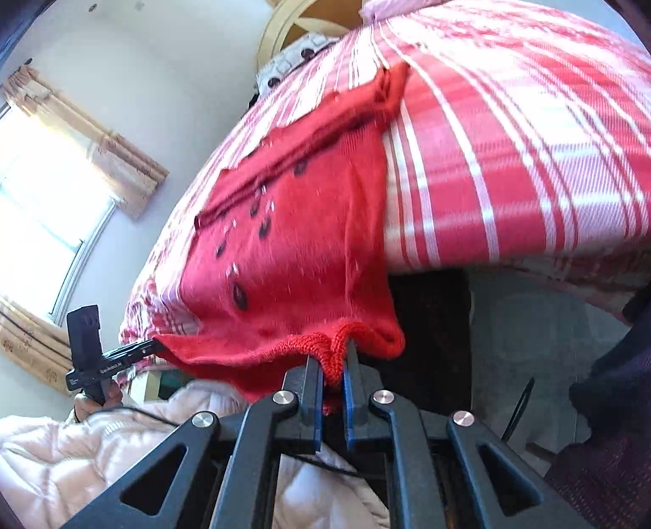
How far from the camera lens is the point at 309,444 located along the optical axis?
6.3cm

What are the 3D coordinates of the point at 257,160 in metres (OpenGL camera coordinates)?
(-0.111, 0.170, -0.392)

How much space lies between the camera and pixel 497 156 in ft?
0.471

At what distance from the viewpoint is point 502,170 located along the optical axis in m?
0.139

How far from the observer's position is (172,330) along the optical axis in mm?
457

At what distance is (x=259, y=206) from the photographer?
31.9 centimetres

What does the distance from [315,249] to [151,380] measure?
1.625 feet

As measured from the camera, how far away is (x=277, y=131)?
0.472 meters

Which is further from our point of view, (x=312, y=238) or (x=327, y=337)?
(x=312, y=238)

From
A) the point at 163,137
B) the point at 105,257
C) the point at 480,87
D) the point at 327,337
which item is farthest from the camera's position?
the point at 163,137

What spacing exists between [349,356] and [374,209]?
0.119m

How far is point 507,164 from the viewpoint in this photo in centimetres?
13.7

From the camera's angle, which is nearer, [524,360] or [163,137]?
[524,360]

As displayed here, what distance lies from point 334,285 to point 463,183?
0.414 feet

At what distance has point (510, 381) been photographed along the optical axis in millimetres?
521

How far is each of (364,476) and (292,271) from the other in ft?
0.580

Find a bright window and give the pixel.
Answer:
(32,206)

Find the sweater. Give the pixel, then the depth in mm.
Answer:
[292,257], 229 mm

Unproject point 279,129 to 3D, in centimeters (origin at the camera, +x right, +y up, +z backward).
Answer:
(-9.2, 26.9, -46.7)
